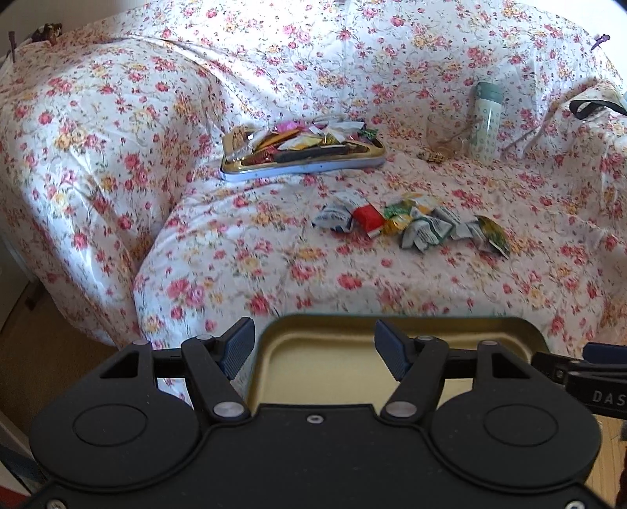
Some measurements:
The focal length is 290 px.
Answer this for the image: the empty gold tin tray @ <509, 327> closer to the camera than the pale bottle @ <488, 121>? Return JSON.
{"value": true}
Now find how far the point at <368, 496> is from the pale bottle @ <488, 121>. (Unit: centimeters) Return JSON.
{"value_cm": 69.2}
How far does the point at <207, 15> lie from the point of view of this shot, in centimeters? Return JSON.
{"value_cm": 42.6}
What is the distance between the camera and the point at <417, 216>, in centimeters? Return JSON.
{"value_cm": 36.7}
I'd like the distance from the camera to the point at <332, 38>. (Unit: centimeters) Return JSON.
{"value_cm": 46.1}
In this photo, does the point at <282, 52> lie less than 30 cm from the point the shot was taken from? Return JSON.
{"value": false}
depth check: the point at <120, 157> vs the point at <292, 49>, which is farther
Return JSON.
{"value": "point at <292, 49>"}
